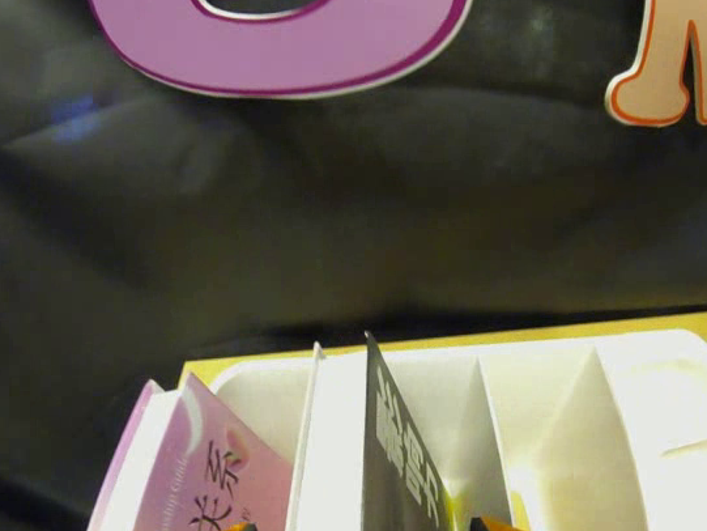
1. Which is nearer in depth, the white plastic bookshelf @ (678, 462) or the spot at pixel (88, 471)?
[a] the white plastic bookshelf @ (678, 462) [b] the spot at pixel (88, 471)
a
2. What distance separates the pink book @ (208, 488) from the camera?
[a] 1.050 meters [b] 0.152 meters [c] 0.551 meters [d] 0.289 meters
b
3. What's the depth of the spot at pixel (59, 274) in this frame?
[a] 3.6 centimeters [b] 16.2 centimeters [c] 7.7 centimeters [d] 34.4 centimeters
d
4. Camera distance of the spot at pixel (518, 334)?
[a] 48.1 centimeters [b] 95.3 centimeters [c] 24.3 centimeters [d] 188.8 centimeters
a
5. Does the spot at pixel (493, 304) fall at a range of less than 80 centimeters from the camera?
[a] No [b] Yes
b
